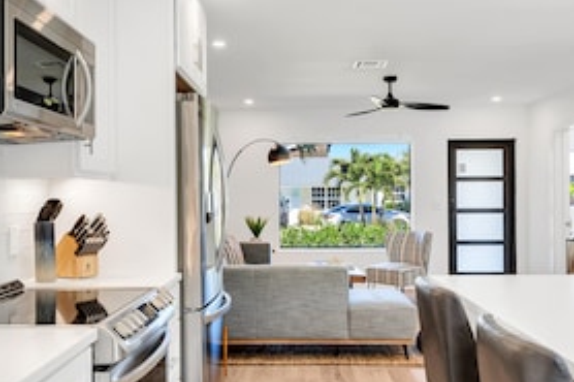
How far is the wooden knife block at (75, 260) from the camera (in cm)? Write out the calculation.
Opposite edges: (68, 234), (68, 278)
Physical span ≈ 19.2 cm
Apparent span = 278 - 234 = 44 px
Focal length ≈ 640 px
Distance from the camera = focal length · physical span / apparent span = 640 · 19.2 / 44 = 279.3 cm
